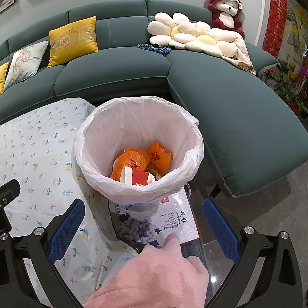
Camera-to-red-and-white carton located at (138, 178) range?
0.360 m
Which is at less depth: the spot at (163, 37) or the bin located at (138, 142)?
the bin located at (138, 142)
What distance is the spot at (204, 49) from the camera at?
0.860 m
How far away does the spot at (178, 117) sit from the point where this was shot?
0.349 m
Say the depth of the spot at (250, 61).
0.790 m
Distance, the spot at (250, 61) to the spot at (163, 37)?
0.734 m
